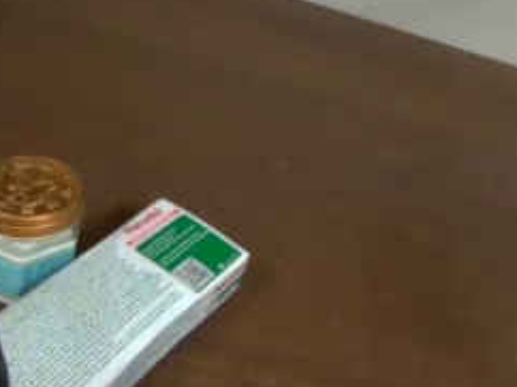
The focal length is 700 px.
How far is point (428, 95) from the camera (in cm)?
54.5
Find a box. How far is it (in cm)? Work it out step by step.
Location: (90, 330)
Endpoints: (45, 282), (138, 377)
Size in the image = √((138 - 45)² + (377 - 282)²) = 133 px
Real size ≈ 5.0 cm
Distance = focal length × real size / size in the image = 700 × 5.0 / 133 = 26.3 cm
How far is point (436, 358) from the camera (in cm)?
32.1
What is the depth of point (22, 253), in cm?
26.0
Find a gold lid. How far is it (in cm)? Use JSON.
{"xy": [28, 189], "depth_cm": 26.7}
